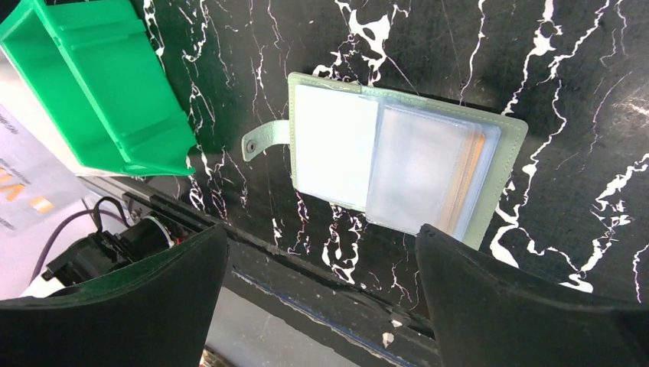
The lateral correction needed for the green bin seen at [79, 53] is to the left.
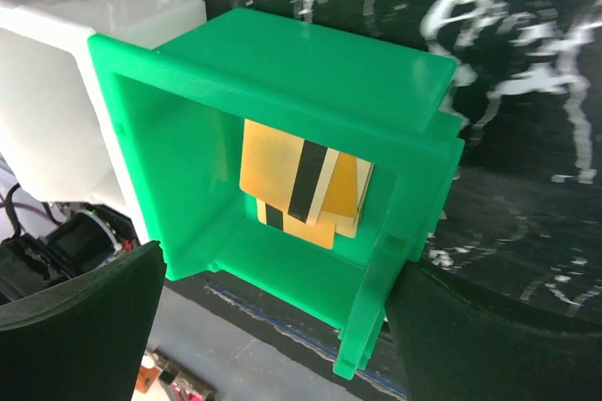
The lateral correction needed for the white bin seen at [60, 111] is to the left.
